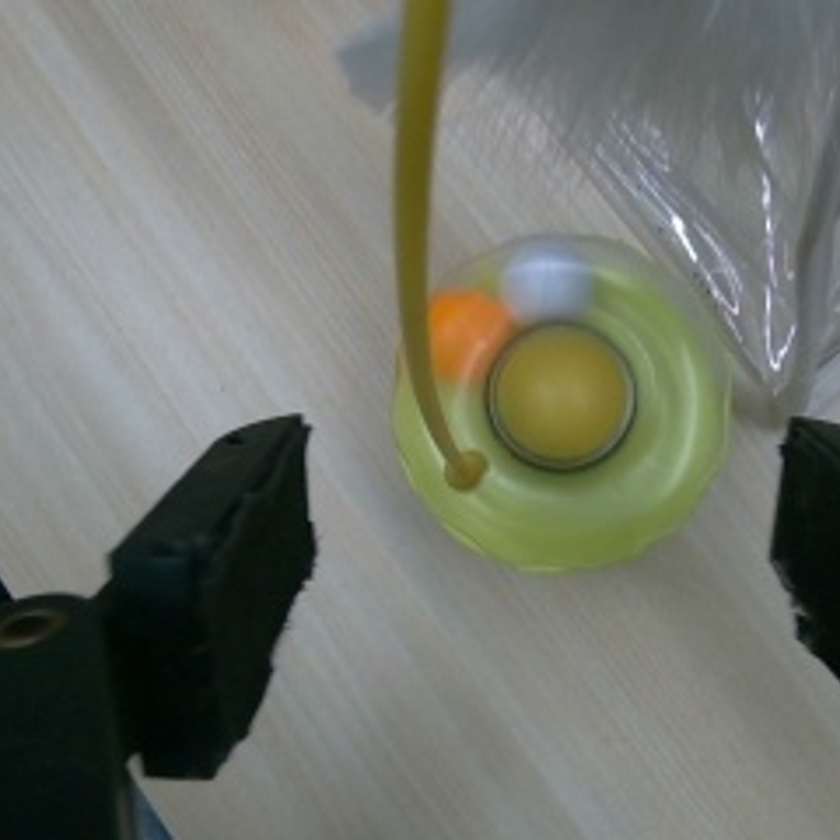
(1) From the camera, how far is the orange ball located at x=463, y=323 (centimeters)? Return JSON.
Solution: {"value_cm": 18.9}
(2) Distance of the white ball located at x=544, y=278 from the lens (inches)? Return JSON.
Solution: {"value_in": 7.4}
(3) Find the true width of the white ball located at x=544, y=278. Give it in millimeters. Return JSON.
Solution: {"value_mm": 22}
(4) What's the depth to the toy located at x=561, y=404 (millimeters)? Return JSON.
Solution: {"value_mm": 180}
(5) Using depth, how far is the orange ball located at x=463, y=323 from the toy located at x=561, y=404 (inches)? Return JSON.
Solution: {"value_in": 1.3}
